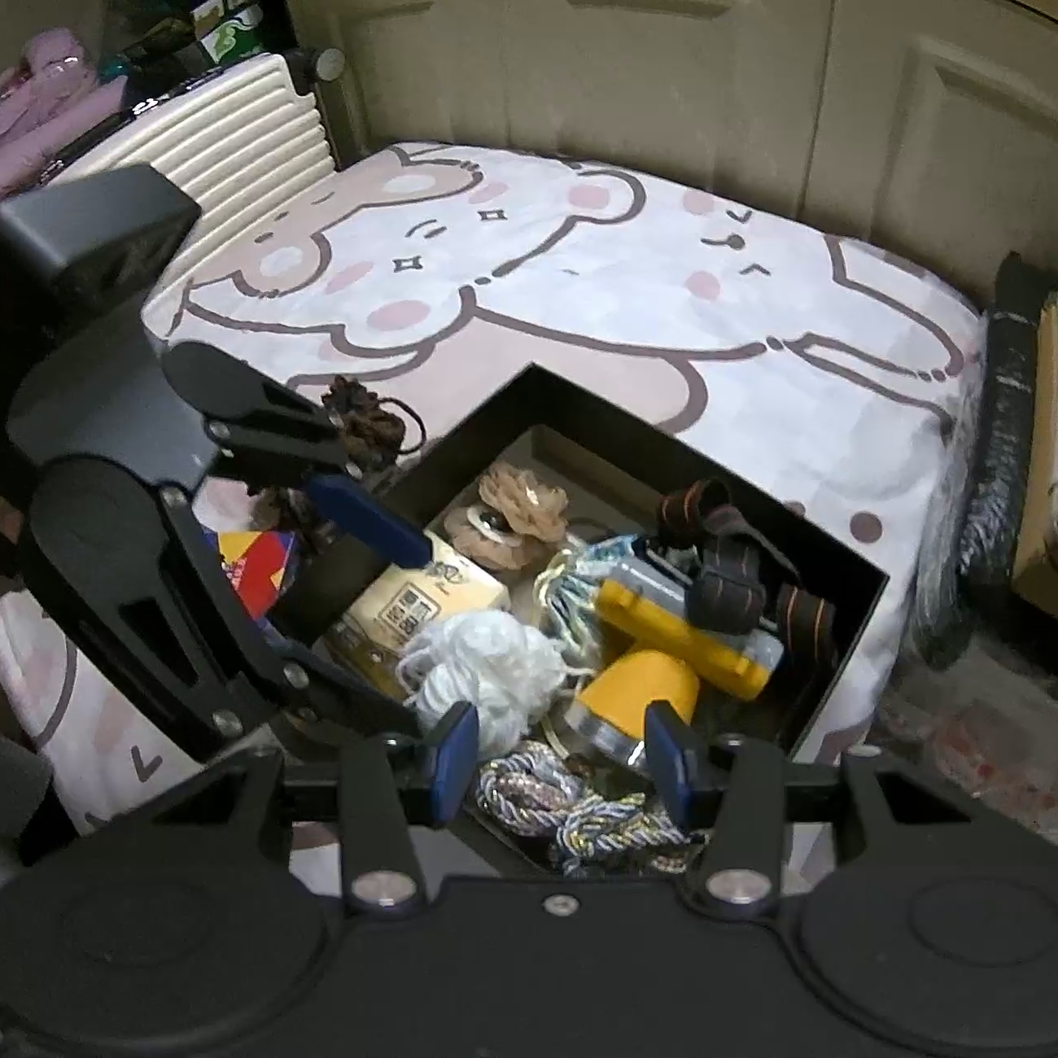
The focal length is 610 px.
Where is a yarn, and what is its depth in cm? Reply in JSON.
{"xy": [487, 659], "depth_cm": 22.9}
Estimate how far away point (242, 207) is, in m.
0.561
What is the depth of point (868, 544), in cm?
30.9
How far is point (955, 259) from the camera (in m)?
0.407
